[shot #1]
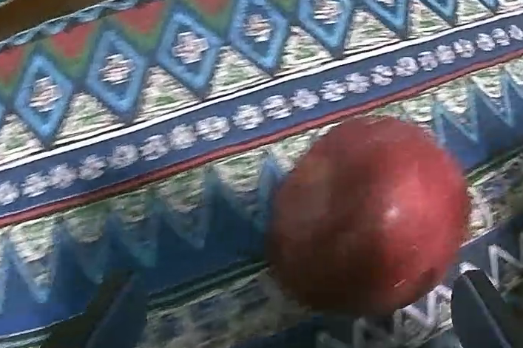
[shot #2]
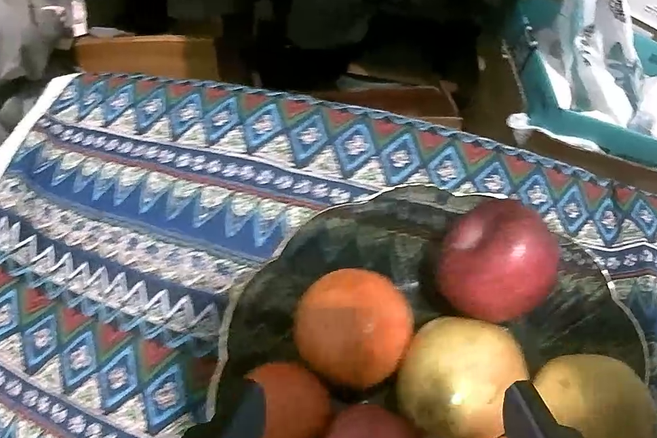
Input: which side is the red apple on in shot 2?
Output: Right
